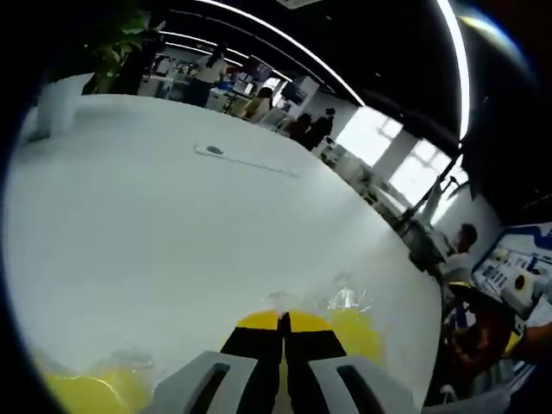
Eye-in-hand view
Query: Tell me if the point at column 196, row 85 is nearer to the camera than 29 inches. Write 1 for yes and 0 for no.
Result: 0
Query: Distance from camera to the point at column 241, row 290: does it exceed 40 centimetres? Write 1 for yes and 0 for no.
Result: 0
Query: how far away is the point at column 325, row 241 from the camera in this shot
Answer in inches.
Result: 12.0
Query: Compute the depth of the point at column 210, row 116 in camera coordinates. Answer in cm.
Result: 57.8
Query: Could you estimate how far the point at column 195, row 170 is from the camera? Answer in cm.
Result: 26.0
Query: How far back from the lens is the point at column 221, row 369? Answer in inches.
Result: 1.9
